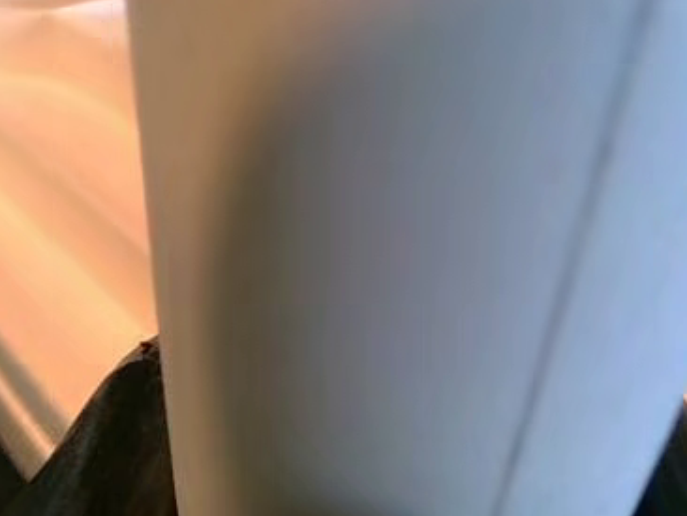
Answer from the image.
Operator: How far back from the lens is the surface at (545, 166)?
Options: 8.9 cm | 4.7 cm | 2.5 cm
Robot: 4.7 cm
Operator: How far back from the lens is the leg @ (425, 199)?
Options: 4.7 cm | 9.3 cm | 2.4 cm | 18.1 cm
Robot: 4.7 cm
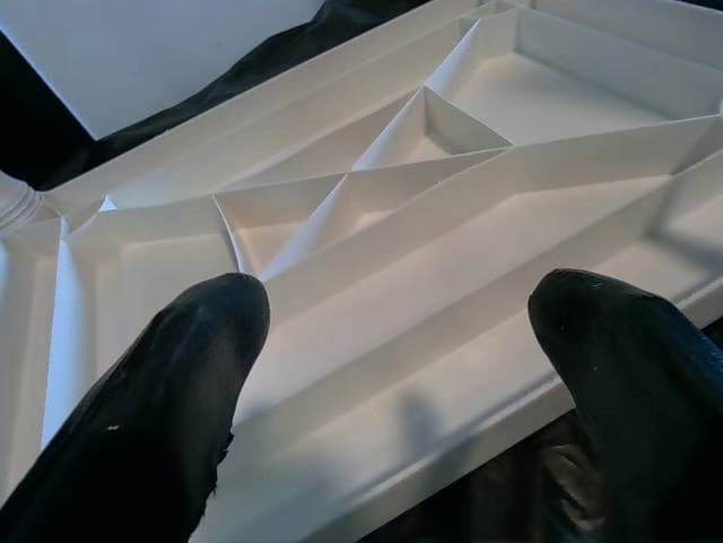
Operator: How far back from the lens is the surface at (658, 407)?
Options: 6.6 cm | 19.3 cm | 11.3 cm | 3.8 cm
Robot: 6.6 cm
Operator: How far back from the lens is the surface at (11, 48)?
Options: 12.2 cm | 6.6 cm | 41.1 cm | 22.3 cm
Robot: 41.1 cm
